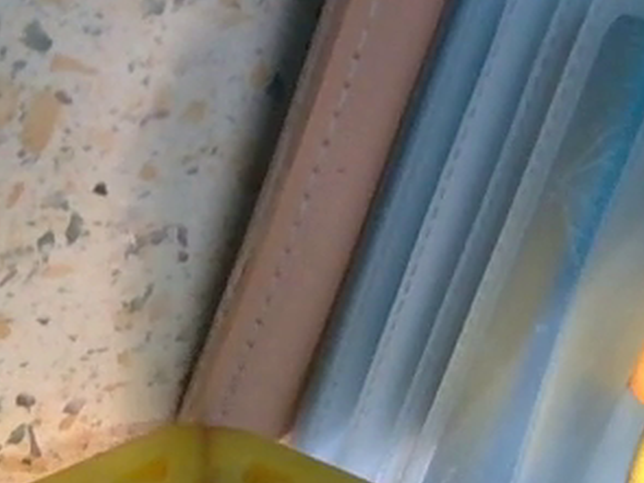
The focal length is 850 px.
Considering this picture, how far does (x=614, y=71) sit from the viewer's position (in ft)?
0.347

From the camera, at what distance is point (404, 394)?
0.108 meters

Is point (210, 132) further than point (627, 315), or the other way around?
point (627, 315)

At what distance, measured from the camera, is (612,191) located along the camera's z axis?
118mm

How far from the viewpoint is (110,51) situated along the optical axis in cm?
7.0

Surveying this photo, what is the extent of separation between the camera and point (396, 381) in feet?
0.348

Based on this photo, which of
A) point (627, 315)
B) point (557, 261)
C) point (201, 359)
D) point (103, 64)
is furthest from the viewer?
point (627, 315)

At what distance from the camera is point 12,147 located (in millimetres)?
68

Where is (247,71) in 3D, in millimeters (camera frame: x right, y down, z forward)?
(-7, -16, 80)

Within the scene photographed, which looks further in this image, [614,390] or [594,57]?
[614,390]

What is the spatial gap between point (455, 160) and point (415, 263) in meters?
0.012

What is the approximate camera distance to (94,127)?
7.3cm

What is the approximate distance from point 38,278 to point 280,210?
2.5 cm

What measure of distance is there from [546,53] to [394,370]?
40 millimetres

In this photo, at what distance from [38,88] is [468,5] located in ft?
0.144

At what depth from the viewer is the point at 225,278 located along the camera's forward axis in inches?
3.58

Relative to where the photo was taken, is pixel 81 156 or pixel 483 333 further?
pixel 483 333

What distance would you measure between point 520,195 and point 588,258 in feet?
0.074

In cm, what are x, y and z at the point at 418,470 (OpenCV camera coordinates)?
(1.2, 3.0, 11.7)

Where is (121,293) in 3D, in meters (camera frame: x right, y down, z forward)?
(-0.020, 0.005, 0.083)

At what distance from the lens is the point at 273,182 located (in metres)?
0.086

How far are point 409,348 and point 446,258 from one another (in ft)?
0.039

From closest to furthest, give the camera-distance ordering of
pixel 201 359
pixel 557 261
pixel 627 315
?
pixel 201 359, pixel 557 261, pixel 627 315
